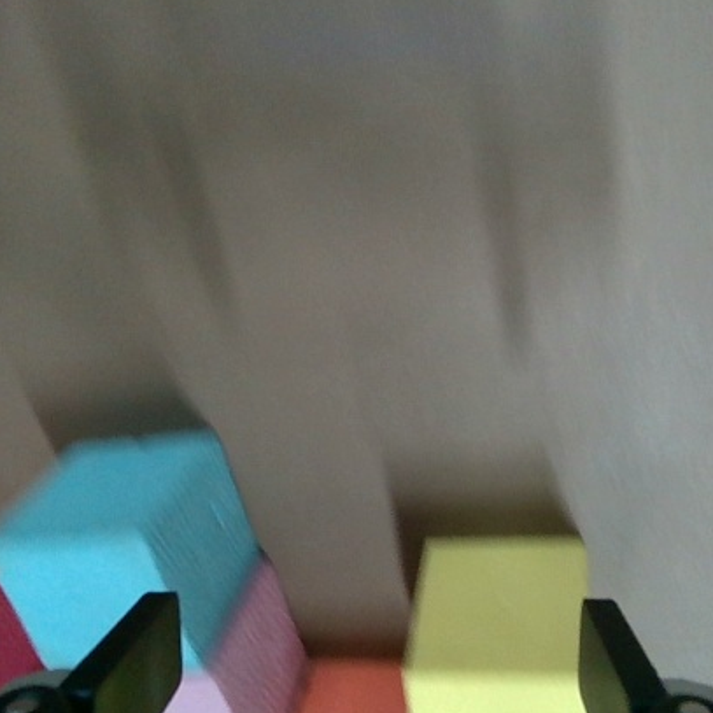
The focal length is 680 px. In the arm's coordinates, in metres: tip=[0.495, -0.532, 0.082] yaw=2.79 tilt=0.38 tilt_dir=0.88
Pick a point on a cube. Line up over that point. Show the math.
Cube: pixel (128, 519)
Spot straight below the gripper: (427, 442)
Error right in the picture ≈ -0.091 m
Error up in the picture ≈ -0.006 m
Picture right, in the arm's axes = (cos(yaw), sin(yaw)) = (cos(2.79), sin(2.79)) = (-0.939, 0.344)
Picture up, in the arm's axes = (-sin(yaw), cos(yaw)) = (-0.344, -0.939)
Move = error right × picture right + error up × picture up = -0.091 × (-0.939, 0.344) + (-0.006) × (-0.344, -0.939) = (0.088, -0.026) m
New position = tip + move = (0.495, -0.532) + (0.088, -0.026) = (0.583, -0.558) m
Length of the move = √(0.088² + (-0.026)²) = 0.092 m
Already lined up (within 0.02 m)? 0.092 ≥ 0.02, so no
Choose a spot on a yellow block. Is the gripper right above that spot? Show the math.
Yellow block: pixel (491, 668)
Spot straight below the gripper: (427, 442)
Error right in the picture ≈ 0.026 m
Error up in the picture ≈ -0.038 m
Picture right, in the arm's axes = (cos(yaw), sin(yaw)) = (cos(2.79), sin(2.79)) = (-0.939, 0.344)
Picture up, in the arm's axes = (-sin(yaw), cos(yaw)) = (-0.344, -0.939)
Move = error right × picture right + error up × picture up = 0.026 × (-0.939, 0.344) + (-0.038) × (-0.344, -0.939) = (-0.011, 0.045) m
New position = tip + move = (0.495, -0.532) + (-0.011, 0.045) = (0.484, -0.487) m
Length of the move = √((-0.011)² + 0.045²) = 0.046 m
Lined up (within 0.02 m)? 0.046 ≥ 0.02, so no
